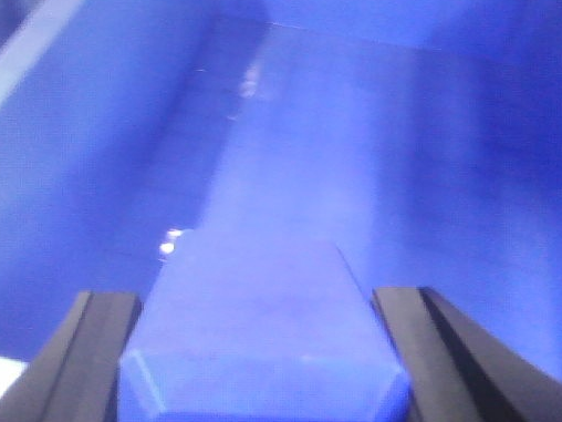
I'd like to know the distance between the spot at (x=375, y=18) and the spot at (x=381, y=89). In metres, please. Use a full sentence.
A string stretched from the spot at (x=375, y=18) to the spot at (x=381, y=89) would measure 0.079 metres.
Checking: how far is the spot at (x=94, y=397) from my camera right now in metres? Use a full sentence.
The camera is separated from the spot at (x=94, y=397) by 0.079 metres.
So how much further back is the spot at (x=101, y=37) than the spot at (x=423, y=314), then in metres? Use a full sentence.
Behind the spot at (x=423, y=314), at a greater camera distance, sits the spot at (x=101, y=37), by 0.209 metres.
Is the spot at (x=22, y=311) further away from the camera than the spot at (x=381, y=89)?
No.
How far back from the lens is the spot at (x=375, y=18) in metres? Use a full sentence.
Along the camera's viewing axis, the spot at (x=375, y=18) is 0.532 metres out.
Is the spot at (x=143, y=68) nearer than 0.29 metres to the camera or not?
No.
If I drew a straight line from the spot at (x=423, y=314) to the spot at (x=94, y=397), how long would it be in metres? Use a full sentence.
The spot at (x=423, y=314) and the spot at (x=94, y=397) sit about 0.060 metres from each other.
